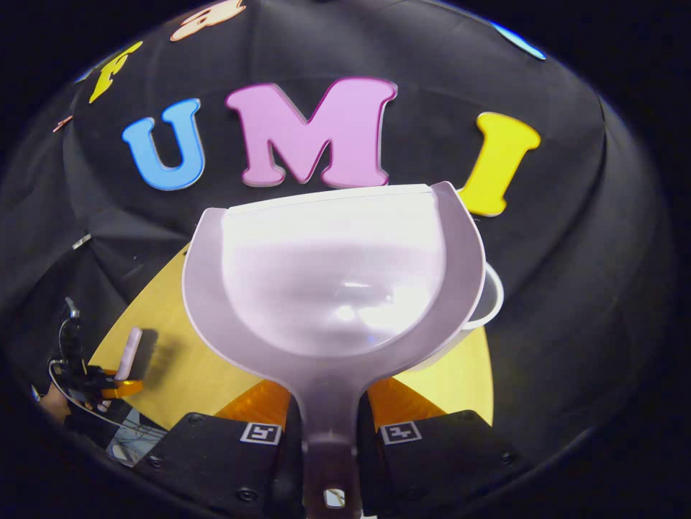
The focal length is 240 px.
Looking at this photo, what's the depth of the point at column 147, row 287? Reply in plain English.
Approximately 61.1 cm.

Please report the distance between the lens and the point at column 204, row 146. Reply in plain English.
Approximately 34.8 cm.

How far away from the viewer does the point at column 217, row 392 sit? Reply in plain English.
38.2 cm, roughly.

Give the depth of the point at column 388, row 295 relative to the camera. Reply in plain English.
The camera is 16.5 cm from the point at column 388, row 295.

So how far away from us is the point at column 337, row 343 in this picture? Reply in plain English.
Roughly 15.1 cm.

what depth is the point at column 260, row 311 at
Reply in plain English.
Around 16.0 cm.

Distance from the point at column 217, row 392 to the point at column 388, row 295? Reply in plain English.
It comes to 49.8 cm.

